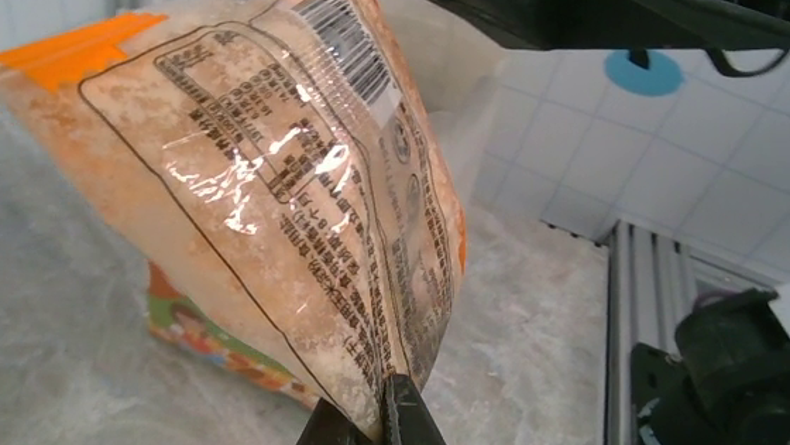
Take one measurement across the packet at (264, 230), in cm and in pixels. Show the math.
Actual span ≈ 5.3 cm
Opposite edges: (173, 2), (336, 407)
Apparent span = √((336 − 173)² + (407 − 2)²) = 437 px
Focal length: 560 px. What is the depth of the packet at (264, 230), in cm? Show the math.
Depth = focal length × actual span / apparent span = 560 × 5.3 / 437 = 6.8 cm
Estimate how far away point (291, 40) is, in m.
0.073
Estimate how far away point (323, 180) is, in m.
0.072
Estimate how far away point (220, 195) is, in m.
0.061
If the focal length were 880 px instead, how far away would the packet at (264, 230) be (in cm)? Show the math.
Depth = focal length × actual span / apparent span = 880 × 5.3 / 437 = 10.7 cm
